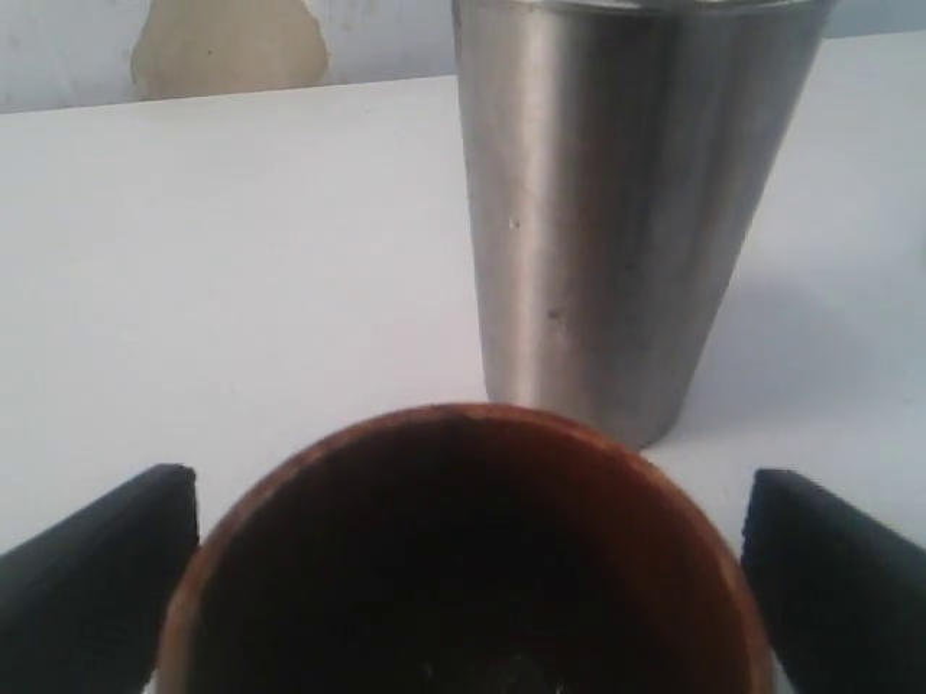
Projected onto the approach axis, the distance from the fingertips to the upright steel tumbler located at (621,216) comes to 42 millimeters.
Aligning the claw with the upright steel tumbler located at (621,216) in the gripper's frame takes 31 millimeters to the right and 40 millimeters up.
